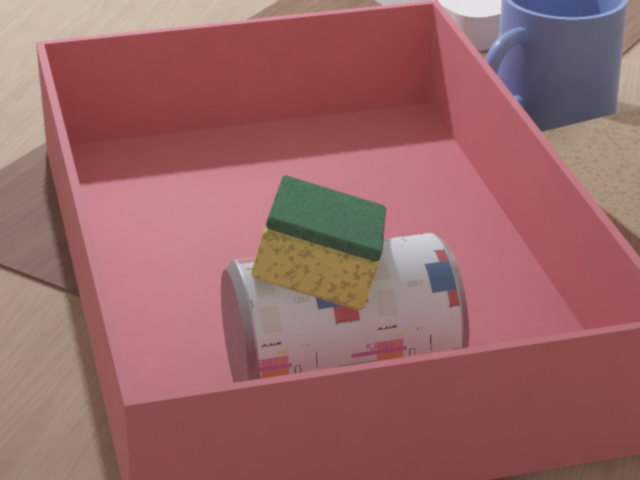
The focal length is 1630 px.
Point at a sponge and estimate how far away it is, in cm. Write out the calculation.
Pixel: (321, 243)
Opposite edges: (265, 225), (379, 260)
Apparent span = √((379 − 265)² + (260 − 225)²) = 119 px
Actual span ≈ 5.6 cm
Distance = focal length × actual span ÷ apparent span = 1630 × 5.6 ÷ 119 = 76.7 cm
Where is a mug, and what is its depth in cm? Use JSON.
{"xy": [561, 58], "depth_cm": 102.5}
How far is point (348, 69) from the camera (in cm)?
106.6
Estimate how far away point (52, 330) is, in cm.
87.7
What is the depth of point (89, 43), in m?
1.012
